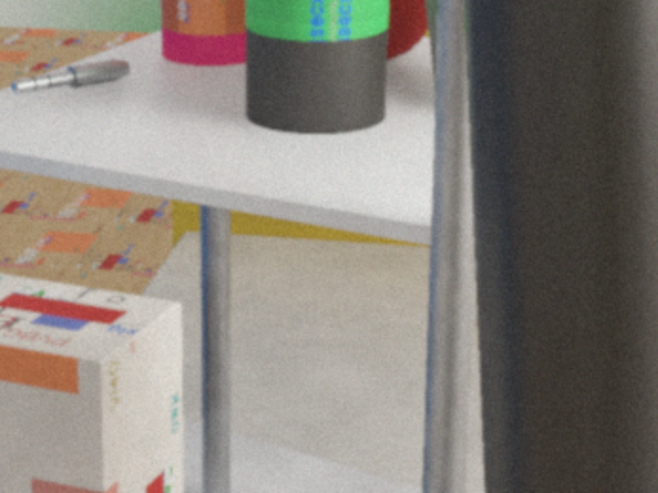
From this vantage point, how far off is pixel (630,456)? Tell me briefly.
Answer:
In this image, the depth of pixel (630,456) is roughly 0.58 metres.
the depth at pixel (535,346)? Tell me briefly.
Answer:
The distance from the camera to pixel (535,346) is 0.57 metres.
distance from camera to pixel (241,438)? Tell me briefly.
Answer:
Measured from the camera, pixel (241,438) is 1.26 metres away.
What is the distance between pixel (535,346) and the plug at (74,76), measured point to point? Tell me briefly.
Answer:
Pixel (535,346) and the plug at (74,76) sit about 0.39 metres from each other.
